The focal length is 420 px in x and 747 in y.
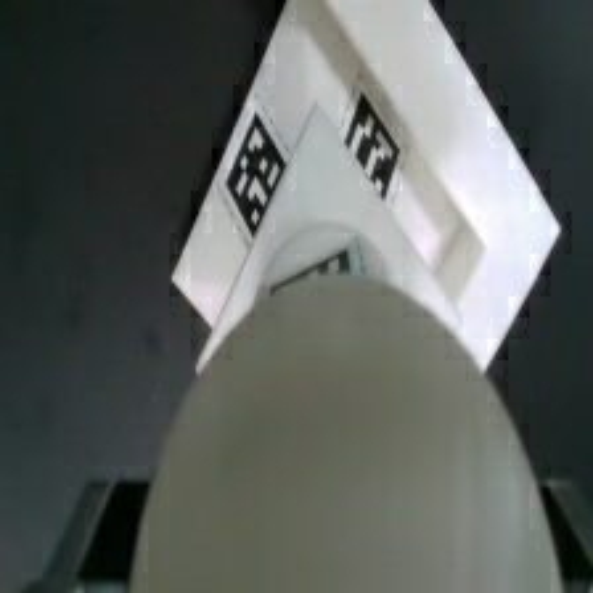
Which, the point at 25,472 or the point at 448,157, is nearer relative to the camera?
the point at 448,157

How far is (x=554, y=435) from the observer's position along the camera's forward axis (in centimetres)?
20.4

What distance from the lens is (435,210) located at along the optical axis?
170 mm

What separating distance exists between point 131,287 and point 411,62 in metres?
0.13

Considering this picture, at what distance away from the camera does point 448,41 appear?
141 millimetres

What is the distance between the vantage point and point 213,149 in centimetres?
17.4

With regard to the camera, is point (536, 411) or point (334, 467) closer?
point (334, 467)

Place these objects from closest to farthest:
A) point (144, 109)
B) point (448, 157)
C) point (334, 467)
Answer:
point (334, 467), point (448, 157), point (144, 109)

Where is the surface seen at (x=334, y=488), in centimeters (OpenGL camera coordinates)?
(0.5, -1.6, -6.2)

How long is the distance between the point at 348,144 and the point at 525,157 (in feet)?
0.26

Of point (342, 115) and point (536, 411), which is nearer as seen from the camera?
point (342, 115)

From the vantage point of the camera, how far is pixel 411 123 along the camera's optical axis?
146 mm

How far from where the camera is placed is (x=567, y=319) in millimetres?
193

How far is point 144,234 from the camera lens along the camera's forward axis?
18.0cm

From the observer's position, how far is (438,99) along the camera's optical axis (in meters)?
0.14

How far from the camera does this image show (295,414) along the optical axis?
0.217 ft

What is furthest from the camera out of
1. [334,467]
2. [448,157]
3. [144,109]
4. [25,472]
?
[25,472]

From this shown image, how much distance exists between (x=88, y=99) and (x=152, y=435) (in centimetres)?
8.8

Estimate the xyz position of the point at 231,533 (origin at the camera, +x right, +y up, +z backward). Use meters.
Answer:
(-0.010, -0.020, -0.062)

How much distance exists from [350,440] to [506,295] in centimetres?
12.0

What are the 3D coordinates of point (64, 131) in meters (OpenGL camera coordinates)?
(-0.096, 0.037, -0.171)

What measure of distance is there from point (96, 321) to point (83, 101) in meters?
0.05

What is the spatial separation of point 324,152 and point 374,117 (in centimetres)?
5.6
